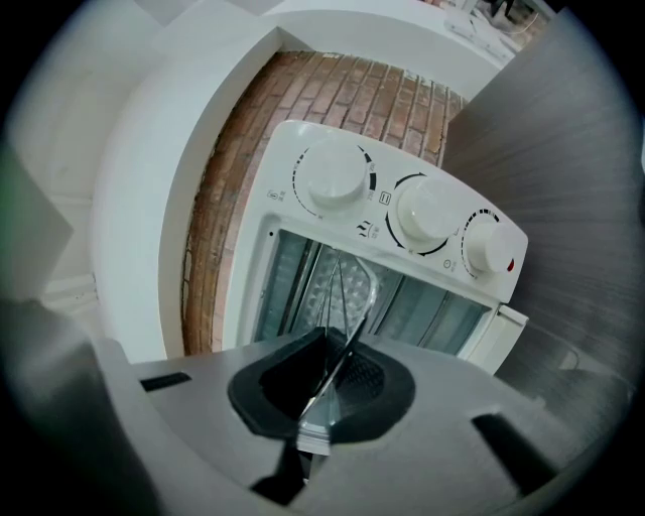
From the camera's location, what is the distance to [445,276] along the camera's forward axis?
99 millimetres

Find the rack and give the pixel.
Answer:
[348,293]

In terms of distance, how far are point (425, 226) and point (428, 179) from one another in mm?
32

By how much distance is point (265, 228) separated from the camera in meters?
0.103

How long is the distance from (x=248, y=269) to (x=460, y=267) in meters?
0.162

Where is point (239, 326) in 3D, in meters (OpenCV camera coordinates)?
(-0.072, 0.061, 0.114)

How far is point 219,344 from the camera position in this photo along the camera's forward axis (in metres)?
0.480

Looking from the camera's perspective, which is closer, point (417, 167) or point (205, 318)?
point (417, 167)

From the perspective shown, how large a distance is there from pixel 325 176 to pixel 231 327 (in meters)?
0.140

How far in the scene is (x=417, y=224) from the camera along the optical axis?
8.6 cm

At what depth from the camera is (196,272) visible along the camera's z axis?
454 mm

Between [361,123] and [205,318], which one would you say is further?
[205,318]

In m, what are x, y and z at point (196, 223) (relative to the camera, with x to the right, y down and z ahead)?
(-0.443, -0.108, 0.433)

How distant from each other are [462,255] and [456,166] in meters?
0.336

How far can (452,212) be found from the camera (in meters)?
0.085

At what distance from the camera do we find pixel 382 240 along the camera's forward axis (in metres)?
0.098

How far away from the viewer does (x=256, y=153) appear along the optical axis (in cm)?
39.0

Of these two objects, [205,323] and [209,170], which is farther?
[205,323]
